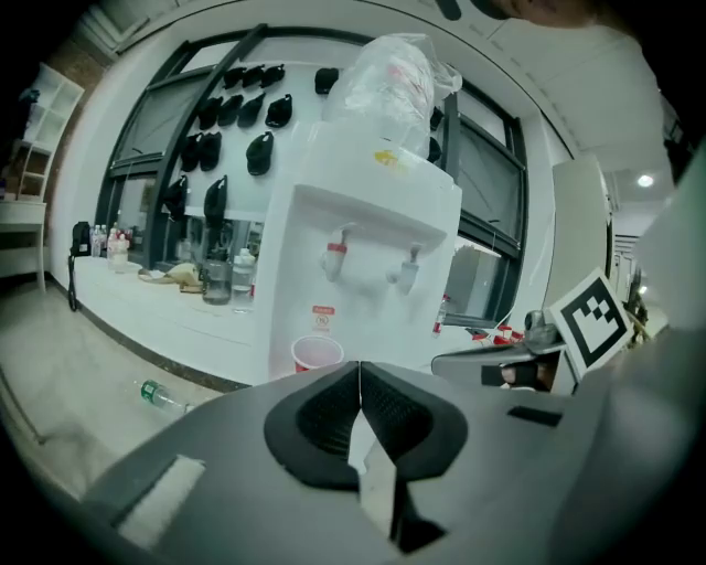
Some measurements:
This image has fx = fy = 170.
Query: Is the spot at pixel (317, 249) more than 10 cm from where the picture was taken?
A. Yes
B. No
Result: A
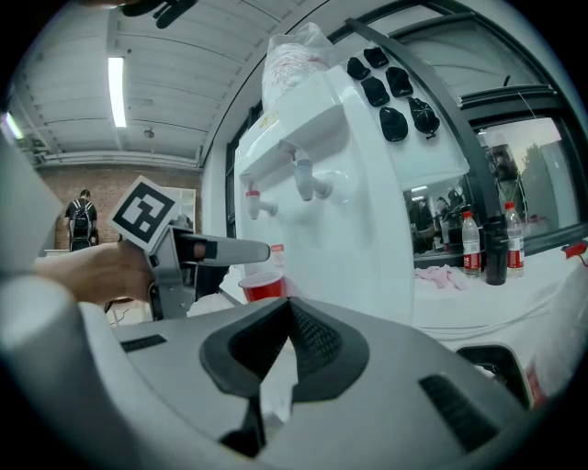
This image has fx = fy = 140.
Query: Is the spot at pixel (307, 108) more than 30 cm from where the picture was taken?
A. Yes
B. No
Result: B
